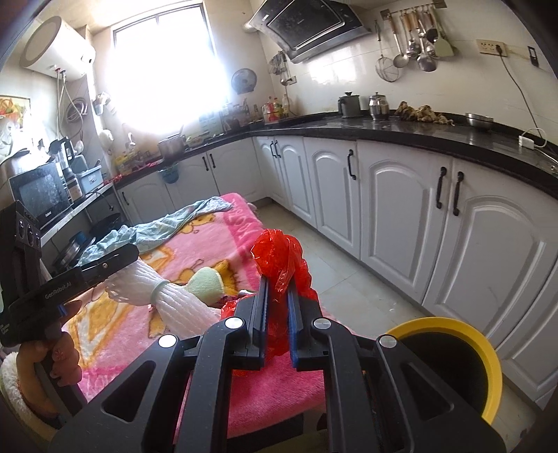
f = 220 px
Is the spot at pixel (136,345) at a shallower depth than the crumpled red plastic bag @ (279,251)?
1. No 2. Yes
1
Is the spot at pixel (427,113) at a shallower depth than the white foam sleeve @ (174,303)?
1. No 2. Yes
1
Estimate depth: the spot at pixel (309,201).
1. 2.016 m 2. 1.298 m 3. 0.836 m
2
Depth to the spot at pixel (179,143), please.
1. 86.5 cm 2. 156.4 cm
2
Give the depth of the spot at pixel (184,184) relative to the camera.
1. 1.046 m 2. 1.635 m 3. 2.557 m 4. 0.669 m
2
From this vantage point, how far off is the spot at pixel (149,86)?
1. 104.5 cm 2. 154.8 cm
2
